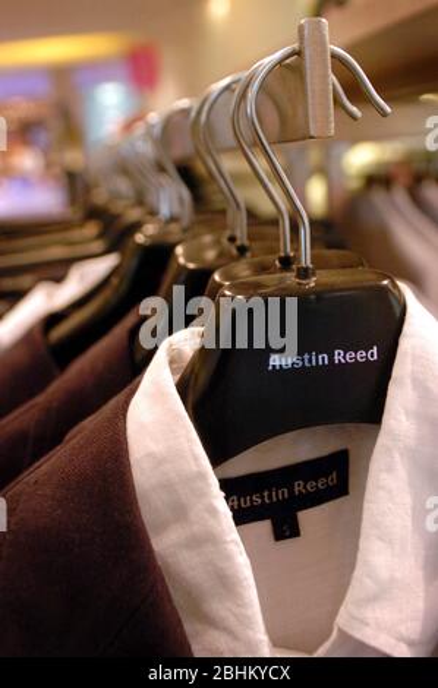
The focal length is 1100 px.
What's the length of the vector from the dark wooden hanger seen at (321, 333) to the surface at (314, 413)? Answer: 3.7 centimetres
distance camera the dark wooden hanger seen at (321, 333) Answer: 45.7 centimetres
the surface at (76, 407) vs the chrome hanger hook seen at (270, 154), which is further away Answer: the surface at (76, 407)
What is the Euclidean distance between the surface at (399, 414) and the chrome hanger hook seen at (270, 154)? Answer: 12.2 centimetres
Report the point-to-point distance between the surface at (192, 489) and the surface at (76, 407). Answer: 12.4 centimetres
Where along the depth axis is the surface at (192, 489), counting from the camera? Answer: 44.2 centimetres
